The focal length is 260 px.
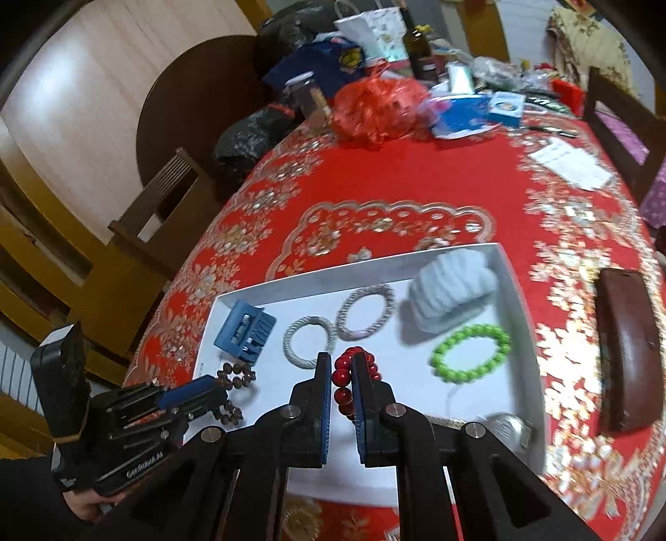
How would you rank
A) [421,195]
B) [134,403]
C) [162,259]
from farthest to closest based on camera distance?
[162,259]
[421,195]
[134,403]

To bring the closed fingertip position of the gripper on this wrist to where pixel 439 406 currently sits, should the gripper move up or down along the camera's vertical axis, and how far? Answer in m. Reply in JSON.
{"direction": "down", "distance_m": 0.054}

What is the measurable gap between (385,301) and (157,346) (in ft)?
1.307

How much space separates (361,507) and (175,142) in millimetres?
1147

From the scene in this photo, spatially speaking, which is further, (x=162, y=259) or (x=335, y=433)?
(x=162, y=259)

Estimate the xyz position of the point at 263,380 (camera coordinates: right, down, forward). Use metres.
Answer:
(-0.077, 0.091, 0.259)

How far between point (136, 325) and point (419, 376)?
0.920 meters

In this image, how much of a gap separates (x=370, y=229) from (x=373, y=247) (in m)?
0.033

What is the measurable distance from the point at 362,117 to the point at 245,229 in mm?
321

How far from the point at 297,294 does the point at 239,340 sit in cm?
8.7

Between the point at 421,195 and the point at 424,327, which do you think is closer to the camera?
the point at 424,327

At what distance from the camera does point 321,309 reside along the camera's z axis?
28.0 cm

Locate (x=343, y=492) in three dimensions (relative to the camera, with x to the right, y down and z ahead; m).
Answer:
(0.007, 0.159, 0.163)

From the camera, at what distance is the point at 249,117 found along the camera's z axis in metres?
0.712

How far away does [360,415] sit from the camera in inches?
3.11

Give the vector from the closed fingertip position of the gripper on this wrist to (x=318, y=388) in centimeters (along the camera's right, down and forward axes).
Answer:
(-0.7, -0.3, -4.1)

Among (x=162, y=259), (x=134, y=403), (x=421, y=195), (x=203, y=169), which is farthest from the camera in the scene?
(x=203, y=169)

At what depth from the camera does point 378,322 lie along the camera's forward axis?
0.243 m

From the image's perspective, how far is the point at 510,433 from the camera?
136 mm

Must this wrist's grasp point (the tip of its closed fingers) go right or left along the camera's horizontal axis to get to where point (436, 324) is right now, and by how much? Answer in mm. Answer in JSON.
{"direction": "right", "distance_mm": 82}

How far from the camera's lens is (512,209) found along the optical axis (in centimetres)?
25.4

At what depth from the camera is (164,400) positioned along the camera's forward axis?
0.550ft

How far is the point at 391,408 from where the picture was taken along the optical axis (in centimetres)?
7.5

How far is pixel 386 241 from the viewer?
30.2 cm

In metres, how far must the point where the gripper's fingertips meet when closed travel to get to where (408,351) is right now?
0.111

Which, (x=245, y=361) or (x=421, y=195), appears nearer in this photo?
(x=245, y=361)

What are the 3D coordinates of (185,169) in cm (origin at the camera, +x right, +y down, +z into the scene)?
(-53.6, -45.2, 72.3)
